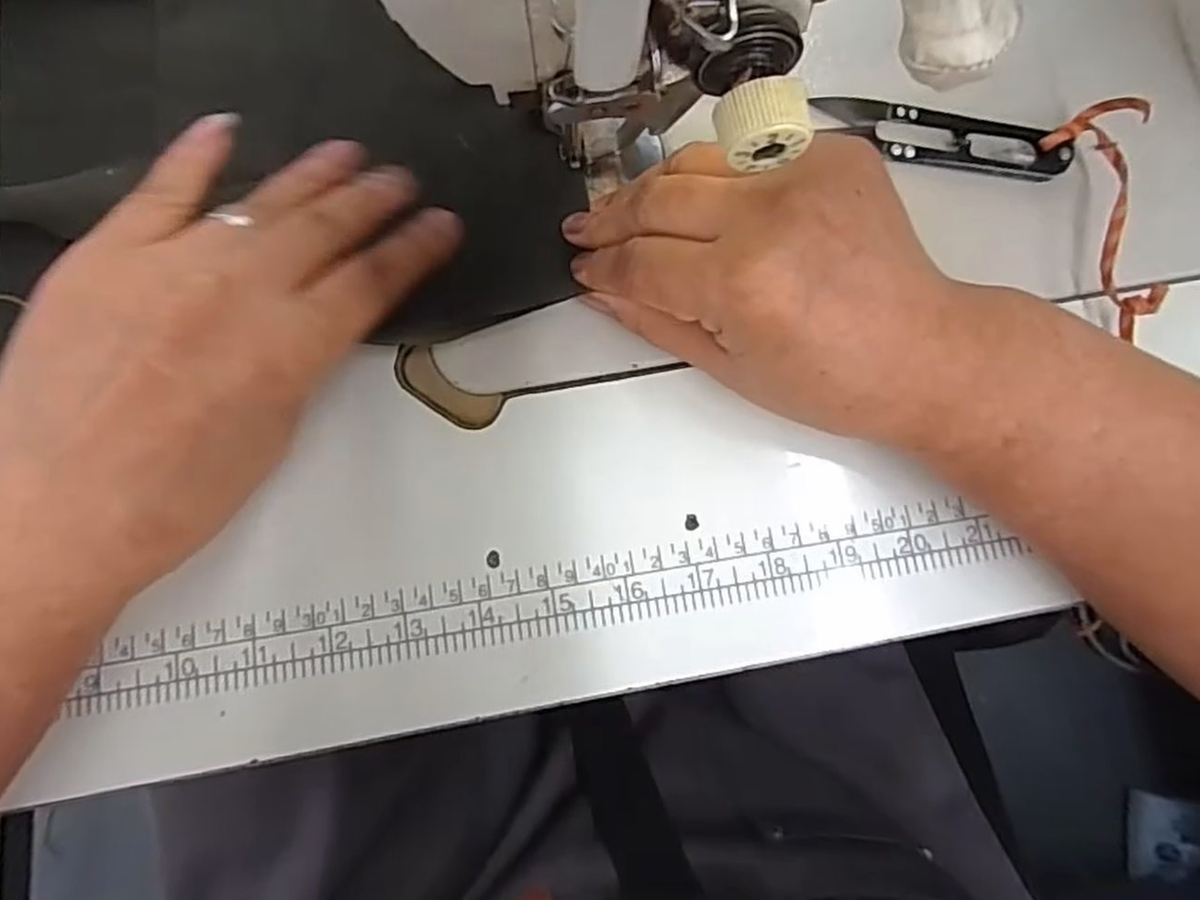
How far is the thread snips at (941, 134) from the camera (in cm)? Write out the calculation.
Endpoints: (817, 122), (1074, 159)
Actual size ≈ 10.2 cm
Apparent size = sqrt((1074 - 817)^2 + (159 - 122)^2) = 260 px
Focal length ≈ 730 px
Distance = focal length * actual size / apparent size = 730 * 10.2 / 260 = 28.6 cm
